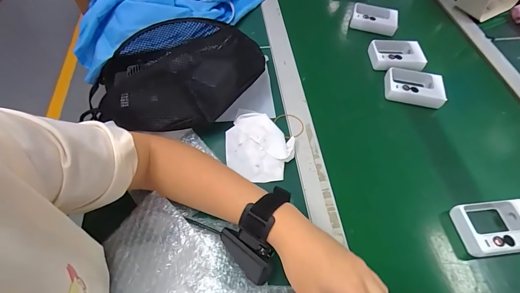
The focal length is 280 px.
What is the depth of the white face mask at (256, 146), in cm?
42.4
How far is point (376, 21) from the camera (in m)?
0.60
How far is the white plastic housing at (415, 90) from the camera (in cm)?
51.0
